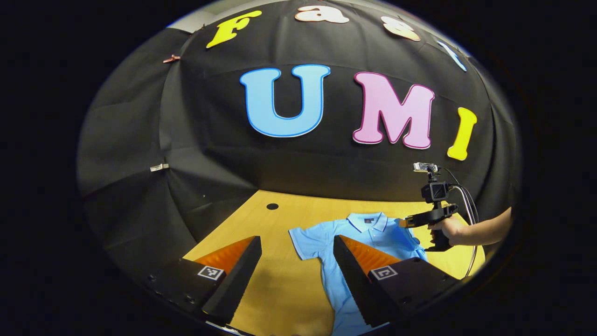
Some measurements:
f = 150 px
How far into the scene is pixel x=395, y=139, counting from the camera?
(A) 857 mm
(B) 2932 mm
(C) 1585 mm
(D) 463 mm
D
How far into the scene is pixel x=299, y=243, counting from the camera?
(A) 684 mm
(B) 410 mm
B
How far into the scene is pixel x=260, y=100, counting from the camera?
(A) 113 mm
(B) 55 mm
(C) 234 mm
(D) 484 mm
D
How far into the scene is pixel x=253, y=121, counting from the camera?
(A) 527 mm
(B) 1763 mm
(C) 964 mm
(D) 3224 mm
A
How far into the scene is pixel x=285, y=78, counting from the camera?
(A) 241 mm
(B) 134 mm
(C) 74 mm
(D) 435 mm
D
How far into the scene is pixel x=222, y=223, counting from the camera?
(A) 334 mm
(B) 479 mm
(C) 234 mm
B
